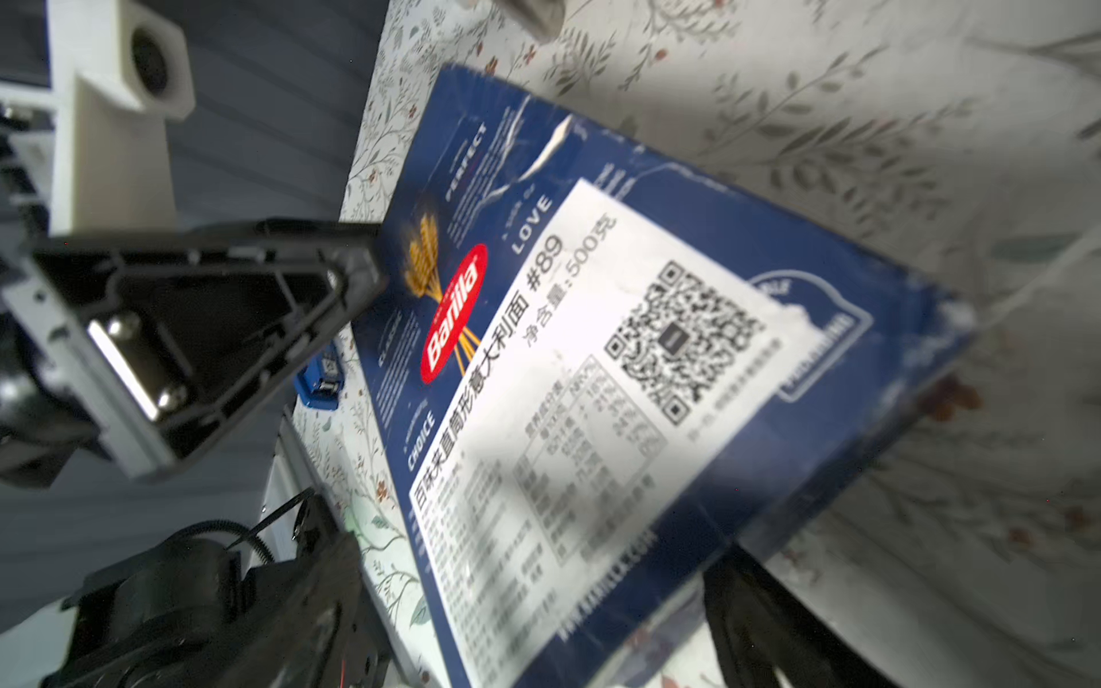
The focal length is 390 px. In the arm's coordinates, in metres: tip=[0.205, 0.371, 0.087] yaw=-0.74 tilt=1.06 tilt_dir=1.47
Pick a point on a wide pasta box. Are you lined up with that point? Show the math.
Wide pasta box: at (644, 359)
Spot straight below the gripper: (531, 554)
Offset right in the image ≈ 0.035 m
Offset up in the image ≈ 0.040 m
Image right, in the arm's axes = (cos(yaw), sin(yaw)) = (cos(-0.74), sin(-0.74)) = (0.738, -0.674)
Image up, in the arm's axes = (-sin(yaw), cos(yaw)) = (0.674, 0.738)
Move = offset right · image right + offset up · image up = 0.035 · (0.738, -0.674) + 0.040 · (0.674, 0.738) = (0.053, 0.006) m
New position = tip + move = (0.205, 0.371) + (0.053, 0.006) = (0.258, 0.377) m
Length of the move = √(0.053² + 0.006²) = 0.053 m
Lined up (within 0.02 m)? 0.053 ≥ 0.02, so no
